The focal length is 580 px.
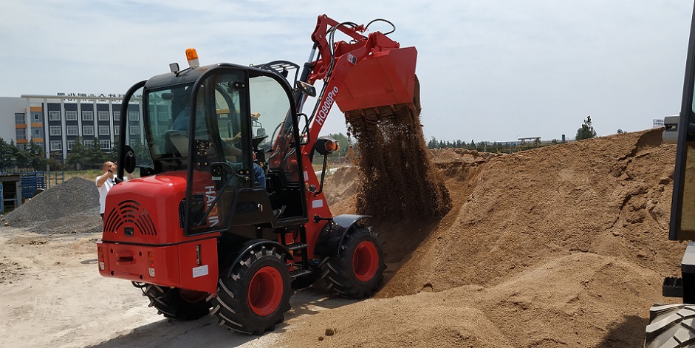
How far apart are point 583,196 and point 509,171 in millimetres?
1425

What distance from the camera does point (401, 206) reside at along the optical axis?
31.6 feet

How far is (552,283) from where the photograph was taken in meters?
5.57

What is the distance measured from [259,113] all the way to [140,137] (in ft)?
4.34

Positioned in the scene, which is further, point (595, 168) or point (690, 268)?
point (595, 168)

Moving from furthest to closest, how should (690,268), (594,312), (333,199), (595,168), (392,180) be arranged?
(333,199) → (392,180) → (595,168) → (594,312) → (690,268)

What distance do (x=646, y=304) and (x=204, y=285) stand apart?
4.05 m

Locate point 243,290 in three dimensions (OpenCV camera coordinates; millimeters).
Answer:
(-1015, 1137, 5680)

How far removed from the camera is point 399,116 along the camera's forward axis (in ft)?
29.9

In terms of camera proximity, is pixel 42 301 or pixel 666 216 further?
pixel 42 301

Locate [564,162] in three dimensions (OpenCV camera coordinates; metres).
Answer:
(3.13, -0.17, 8.41)

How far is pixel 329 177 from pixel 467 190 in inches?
392

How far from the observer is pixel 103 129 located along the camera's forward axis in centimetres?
6612

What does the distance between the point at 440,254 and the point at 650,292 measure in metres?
2.98

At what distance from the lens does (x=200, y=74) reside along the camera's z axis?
19.2 ft

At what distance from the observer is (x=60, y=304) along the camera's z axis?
789cm

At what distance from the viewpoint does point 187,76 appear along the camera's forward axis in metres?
5.96

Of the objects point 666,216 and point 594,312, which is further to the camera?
point 666,216

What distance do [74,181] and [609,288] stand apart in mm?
18633

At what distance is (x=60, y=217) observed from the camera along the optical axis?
1808 cm

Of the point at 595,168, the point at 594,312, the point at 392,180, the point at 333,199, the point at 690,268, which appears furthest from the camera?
the point at 333,199

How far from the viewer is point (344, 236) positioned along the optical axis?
7270mm

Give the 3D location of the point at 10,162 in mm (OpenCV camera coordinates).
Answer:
(-28956, -1016, 50125)
